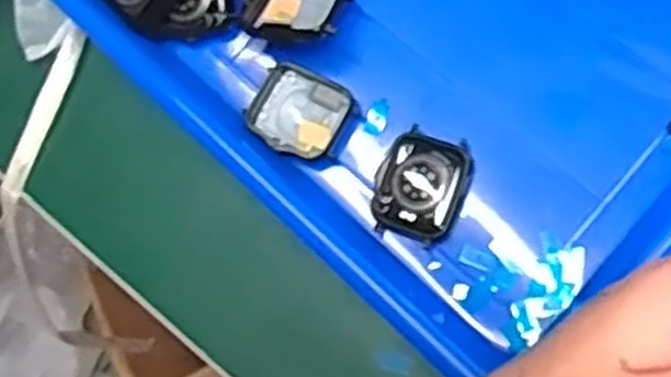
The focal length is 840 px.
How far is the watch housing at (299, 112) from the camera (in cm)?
38.1
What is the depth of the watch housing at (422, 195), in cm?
36.6
